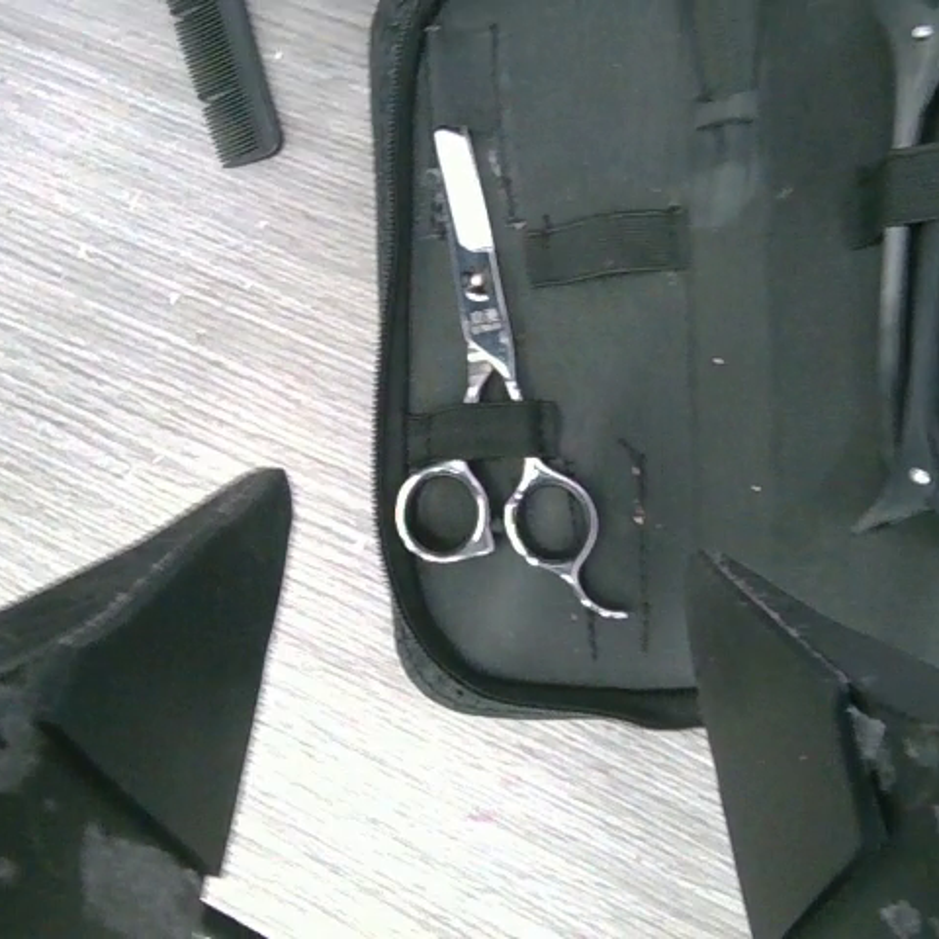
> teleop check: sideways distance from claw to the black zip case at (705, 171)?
2.3 inches to the right
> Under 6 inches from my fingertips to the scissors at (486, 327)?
yes
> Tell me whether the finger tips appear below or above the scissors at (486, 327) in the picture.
below
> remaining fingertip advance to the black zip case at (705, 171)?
about 4.7 inches
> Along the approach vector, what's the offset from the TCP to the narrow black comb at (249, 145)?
about 5.9 inches
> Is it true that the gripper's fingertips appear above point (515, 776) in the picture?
yes
